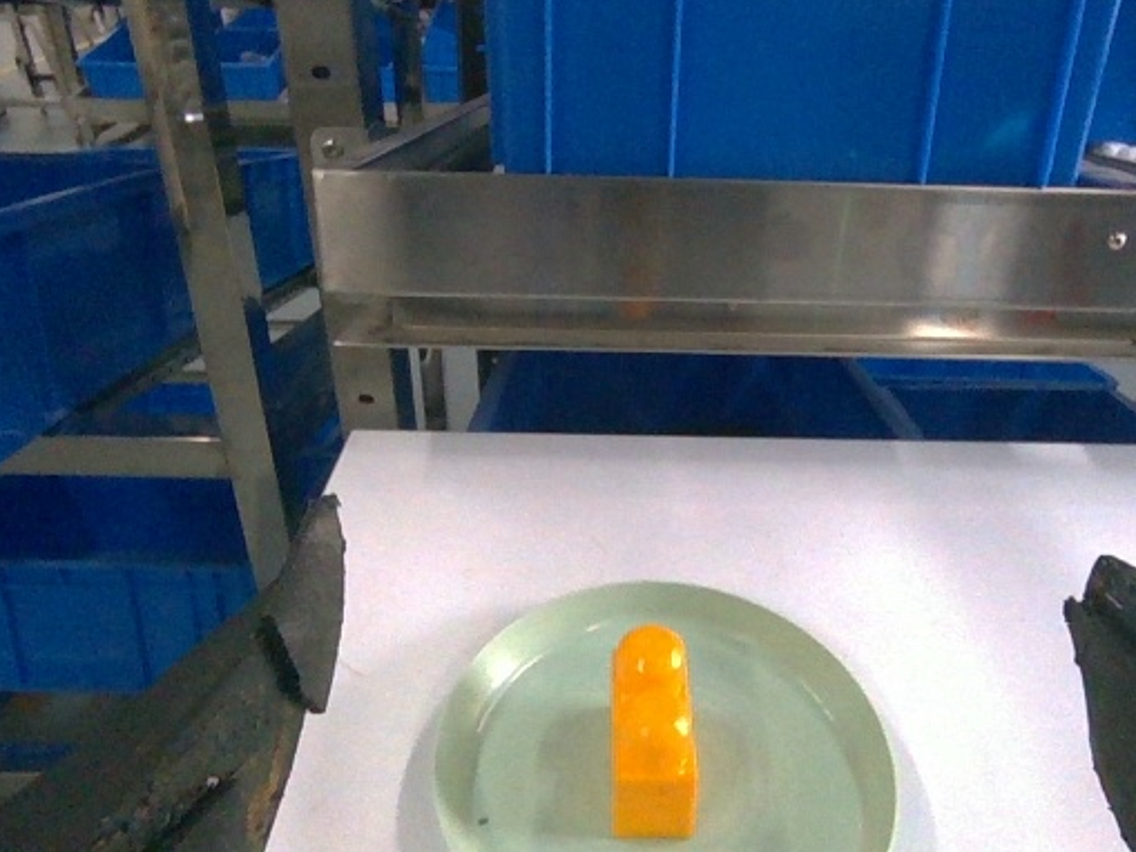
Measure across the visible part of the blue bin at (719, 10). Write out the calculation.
Actual size: about 31.9 cm
Edge pixels: (488, 4), (1113, 21)
Apparent size = sqrt((1113 - 488)^2 + (21 - 4)^2) = 625 px
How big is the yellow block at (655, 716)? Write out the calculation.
Actual size: about 7.8 cm
Edge pixels: (655, 625), (655, 837)
Apparent size = 837 - 625 = 212 px
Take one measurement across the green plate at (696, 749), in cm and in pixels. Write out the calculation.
Actual size: about 18.0 cm
Edge pixels: (438, 749), (889, 749)
Apparent size = 889 - 438 = 451 px
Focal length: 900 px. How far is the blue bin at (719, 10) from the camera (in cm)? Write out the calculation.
Depth = focal length * actual size / apparent size = 900 * 31.9 / 625 = 45.9 cm
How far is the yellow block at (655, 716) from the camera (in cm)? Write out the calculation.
Depth = focal length * actual size / apparent size = 900 * 7.8 / 212 = 33.1 cm
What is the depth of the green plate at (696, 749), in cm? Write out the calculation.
Depth = focal length * actual size / apparent size = 900 * 18.0 / 451 = 35.9 cm
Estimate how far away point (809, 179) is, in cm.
48.6
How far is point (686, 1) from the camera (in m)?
0.450
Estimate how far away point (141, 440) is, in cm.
68.9
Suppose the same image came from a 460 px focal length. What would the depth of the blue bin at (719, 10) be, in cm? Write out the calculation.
Depth = focal length * actual size / apparent size = 460 * 31.9 / 625 = 23.5 cm
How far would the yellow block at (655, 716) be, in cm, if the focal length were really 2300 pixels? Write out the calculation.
Depth = focal length * actual size / apparent size = 2300 * 7.8 / 212 = 84.6 cm
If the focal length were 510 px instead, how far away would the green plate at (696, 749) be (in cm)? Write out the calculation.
Depth = focal length * actual size / apparent size = 510 * 18.0 / 451 = 20.4 cm
